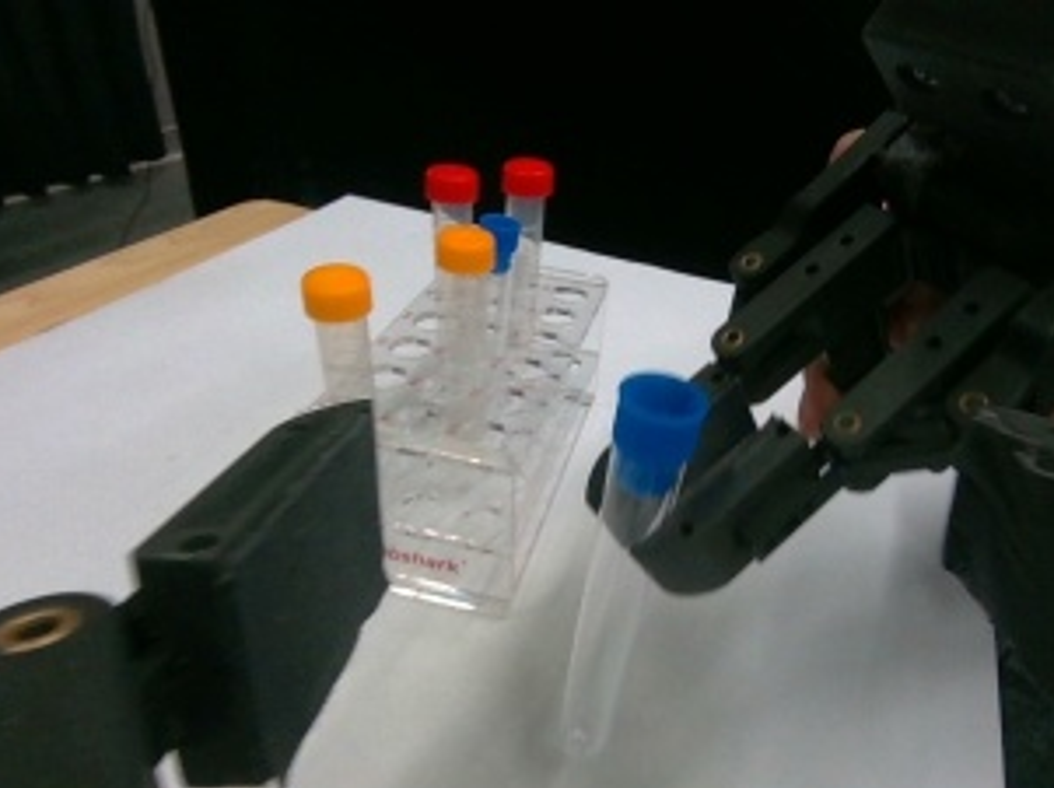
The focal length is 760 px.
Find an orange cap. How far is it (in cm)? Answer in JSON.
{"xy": [334, 285], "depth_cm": 23.4}
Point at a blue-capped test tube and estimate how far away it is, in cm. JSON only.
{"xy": [663, 404], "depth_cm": 14.5}
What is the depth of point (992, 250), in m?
0.154
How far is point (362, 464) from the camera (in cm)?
9.7
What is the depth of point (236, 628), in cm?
7.2
